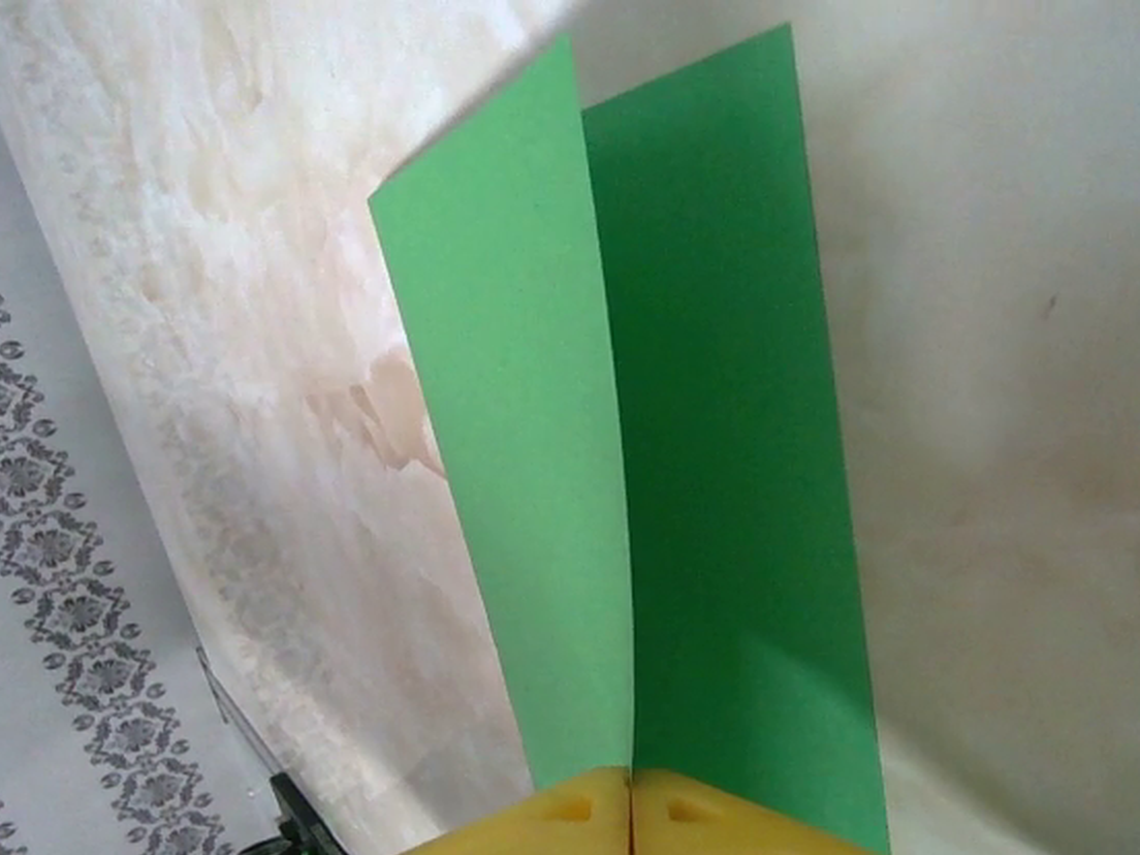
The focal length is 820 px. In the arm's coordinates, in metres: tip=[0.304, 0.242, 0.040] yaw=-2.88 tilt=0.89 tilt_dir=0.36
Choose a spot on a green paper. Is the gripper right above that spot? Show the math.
Green paper: at (752, 672)
Spot straight below the gripper: (786, 703)
Error right in the picture ≈ -0.006 m
Error up in the picture ≈ 0.001 m
Picture right, in the arm's axes = (cos(yaw), sin(yaw)) = (cos(-2.88), sin(-2.88)) = (-0.966, -0.259)
Picture up, in the arm's axes = (-sin(yaw), cos(yaw)) = (0.259, -0.966)
Move = error right × picture right + error up × picture up = -0.006 × (-0.966, -0.259) + 0.001 × (0.259, -0.966) = (0.006, 0.001) m
New position = tip + move = (0.304, 0.242) + (0.006, 0.001) = (0.310, 0.243) m
Length of the move = √(0.006² + 0.001²) = 0.006 m
Lined up (within 0.02 m)? 0.006 < 0.02, so yes
